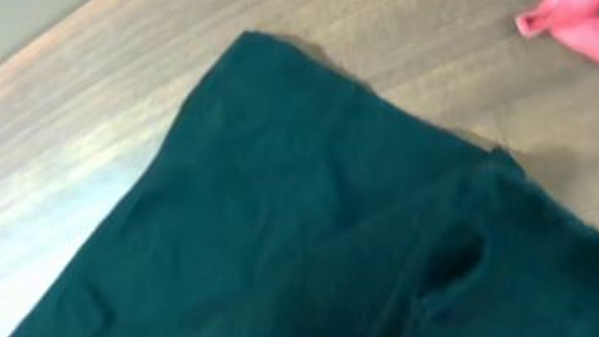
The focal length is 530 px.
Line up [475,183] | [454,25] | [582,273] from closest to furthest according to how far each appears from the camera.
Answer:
[582,273]
[475,183]
[454,25]

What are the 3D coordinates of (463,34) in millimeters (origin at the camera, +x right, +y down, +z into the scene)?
(109, -87, 347)

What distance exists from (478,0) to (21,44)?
17.90 inches

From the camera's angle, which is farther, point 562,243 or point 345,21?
point 345,21

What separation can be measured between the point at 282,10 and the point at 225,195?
15.1cm

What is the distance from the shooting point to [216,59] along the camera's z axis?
0.439 metres

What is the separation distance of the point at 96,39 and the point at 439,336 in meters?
0.410

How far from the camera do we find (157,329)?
1.316ft

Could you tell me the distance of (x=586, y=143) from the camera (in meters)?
0.297

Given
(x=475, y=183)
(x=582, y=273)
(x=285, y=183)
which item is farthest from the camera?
(x=285, y=183)

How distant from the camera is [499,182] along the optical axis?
30.6 centimetres

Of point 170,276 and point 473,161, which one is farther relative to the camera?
point 170,276

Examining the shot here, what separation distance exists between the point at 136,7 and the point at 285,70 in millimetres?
184

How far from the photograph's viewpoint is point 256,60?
41.6 cm

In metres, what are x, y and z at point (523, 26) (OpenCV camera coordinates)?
(0.138, -0.086, 0.322)

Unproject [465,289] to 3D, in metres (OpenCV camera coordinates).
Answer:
(0.098, 0.071, 0.301)

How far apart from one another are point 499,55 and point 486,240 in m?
0.119

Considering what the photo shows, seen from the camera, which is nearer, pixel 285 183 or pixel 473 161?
pixel 473 161

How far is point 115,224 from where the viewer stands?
44.4 centimetres

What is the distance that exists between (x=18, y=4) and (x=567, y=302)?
20.55 inches

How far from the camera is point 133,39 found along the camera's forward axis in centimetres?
48.9

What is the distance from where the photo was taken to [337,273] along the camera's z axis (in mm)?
345

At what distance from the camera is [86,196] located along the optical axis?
470 millimetres
